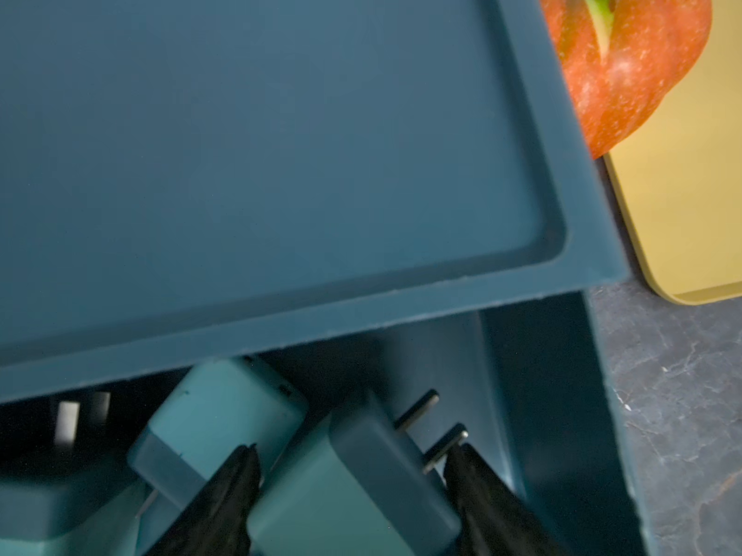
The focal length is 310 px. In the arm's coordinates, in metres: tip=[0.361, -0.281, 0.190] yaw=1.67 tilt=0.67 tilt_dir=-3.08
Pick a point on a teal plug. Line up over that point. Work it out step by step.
Teal plug: at (342, 502)
Spot straight below the gripper: (351, 458)
Error right in the picture ≈ -0.002 m
Error up in the picture ≈ -0.002 m
Picture right, in the arm's axes = (cos(yaw), sin(yaw)) = (cos(1.67), sin(1.67)) = (-0.099, 0.995)
Picture up, in the arm's axes = (-sin(yaw), cos(yaw)) = (-0.995, -0.099)
Move = error right × picture right + error up × picture up = -0.002 × (-0.099, 0.995) + (-0.002) × (-0.995, -0.099) = (0.002, -0.002) m
Goal = tip + move = (0.361, -0.281) + (0.002, -0.002) = (0.363, -0.283) m
Length of the move = √(0.002² + (-0.002)²) = 0.003 m
Lined up before the move (within 0.02 m)? 0.003 < 0.02, so yes
